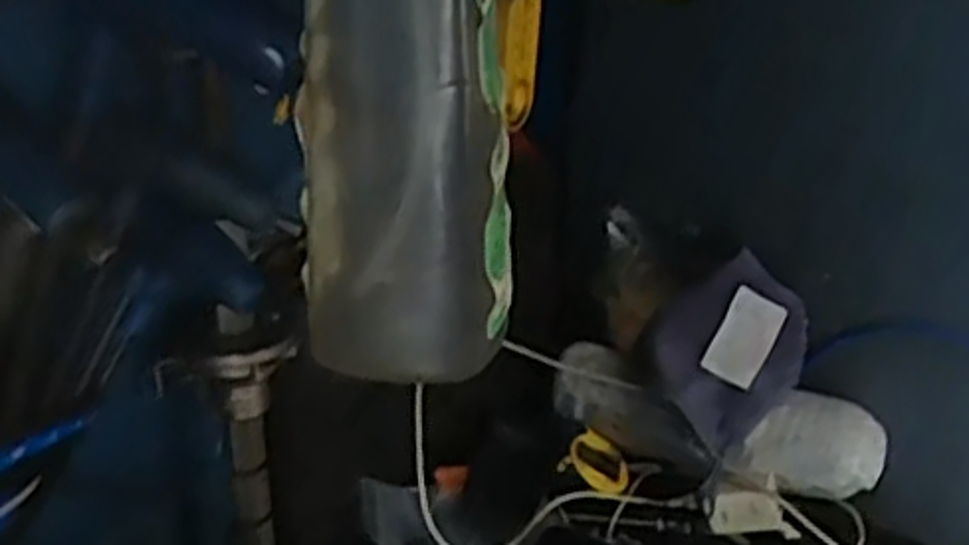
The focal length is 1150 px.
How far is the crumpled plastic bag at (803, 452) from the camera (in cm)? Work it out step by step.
Edge pixels: (746, 437), (884, 468)
Actual size: about 10.8 cm
Size in the image = sqrt((884 - 746)^2 + (468 - 437)^2) = 141 px
Distance from the camera = focal length * actual size / size in the image = 1150 * 10.8 / 141 = 88.1 cm
